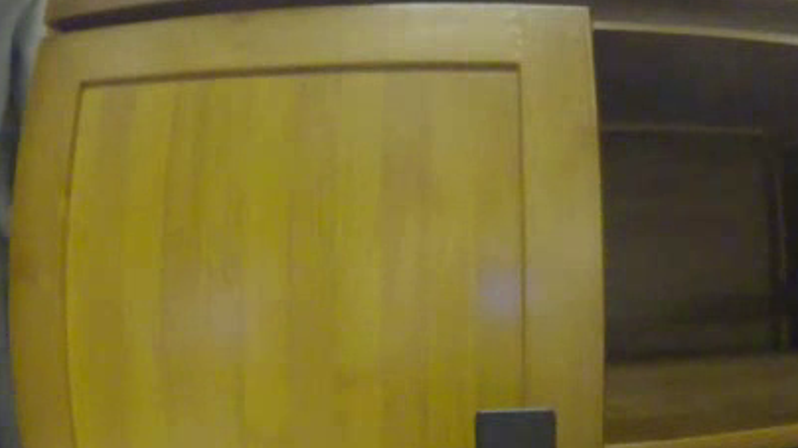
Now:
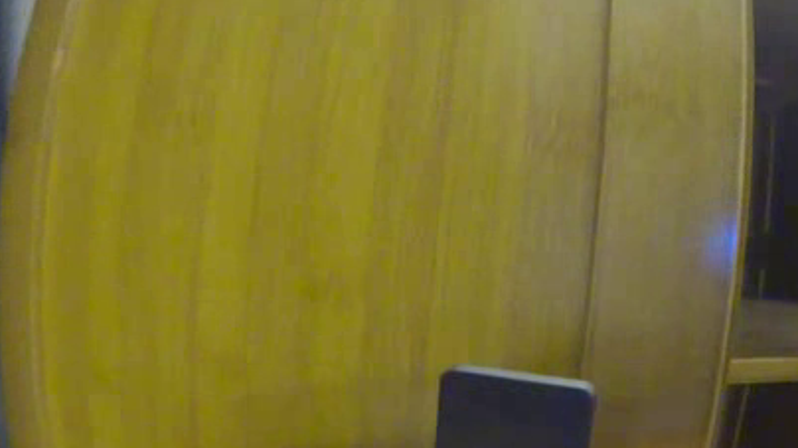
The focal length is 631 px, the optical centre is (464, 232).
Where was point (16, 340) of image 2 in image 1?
out of view
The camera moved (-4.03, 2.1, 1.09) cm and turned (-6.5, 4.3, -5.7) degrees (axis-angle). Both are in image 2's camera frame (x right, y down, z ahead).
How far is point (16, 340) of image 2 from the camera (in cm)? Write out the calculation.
Match in image 1: out of view, so can't triangulate
Depth ≈ 23.1 cm
